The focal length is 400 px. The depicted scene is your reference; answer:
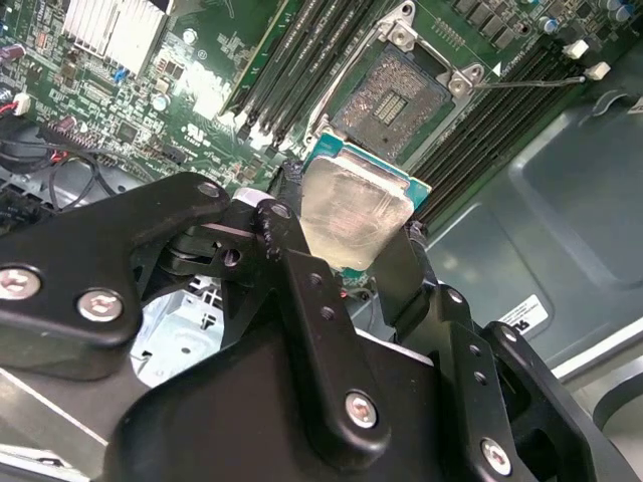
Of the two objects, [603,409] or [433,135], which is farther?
[603,409]

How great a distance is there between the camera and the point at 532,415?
0.094 metres

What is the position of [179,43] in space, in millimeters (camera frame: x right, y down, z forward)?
(-82, -114, 231)

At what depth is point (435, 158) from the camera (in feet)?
0.878

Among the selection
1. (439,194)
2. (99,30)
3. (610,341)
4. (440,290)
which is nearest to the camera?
(440,290)

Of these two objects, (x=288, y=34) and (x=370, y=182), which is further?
(x=288, y=34)

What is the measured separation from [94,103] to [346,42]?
163mm

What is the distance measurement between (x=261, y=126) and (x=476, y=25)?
138 millimetres

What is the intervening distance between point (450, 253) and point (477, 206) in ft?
0.126

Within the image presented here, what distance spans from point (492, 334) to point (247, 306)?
0.220 ft

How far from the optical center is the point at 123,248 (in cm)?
7.3

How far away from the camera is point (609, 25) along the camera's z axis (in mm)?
222

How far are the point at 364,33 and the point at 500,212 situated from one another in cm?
13.9

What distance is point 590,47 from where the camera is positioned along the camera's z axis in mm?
218

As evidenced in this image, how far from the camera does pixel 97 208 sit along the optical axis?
0.079m

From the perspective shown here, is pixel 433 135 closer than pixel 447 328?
No

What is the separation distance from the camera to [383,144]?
0.859ft

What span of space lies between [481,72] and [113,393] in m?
0.251

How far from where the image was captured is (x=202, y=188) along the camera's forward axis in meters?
0.104

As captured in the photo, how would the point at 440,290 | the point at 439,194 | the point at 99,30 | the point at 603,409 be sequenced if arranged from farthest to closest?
the point at 603,409 > the point at 439,194 > the point at 99,30 > the point at 440,290

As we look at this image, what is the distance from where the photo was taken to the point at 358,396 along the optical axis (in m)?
0.065

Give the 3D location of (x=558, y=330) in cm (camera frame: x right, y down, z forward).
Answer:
(11.1, 4.3, 18.3)

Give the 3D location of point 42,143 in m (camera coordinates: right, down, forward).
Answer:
(-0.185, -0.064, 0.263)
